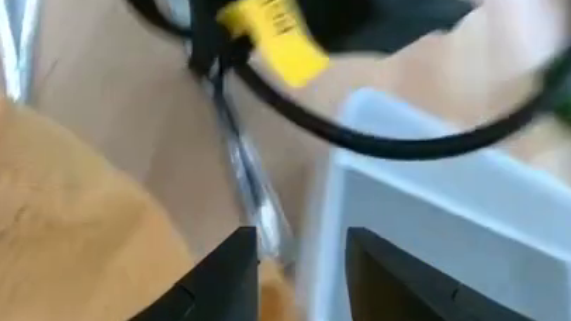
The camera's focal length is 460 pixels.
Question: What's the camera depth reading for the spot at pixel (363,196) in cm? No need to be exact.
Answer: 27

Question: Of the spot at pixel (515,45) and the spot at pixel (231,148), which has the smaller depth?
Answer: spot at pixel (231,148)

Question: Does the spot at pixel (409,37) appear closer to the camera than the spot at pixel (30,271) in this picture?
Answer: No

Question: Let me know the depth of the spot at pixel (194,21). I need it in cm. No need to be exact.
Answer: 17

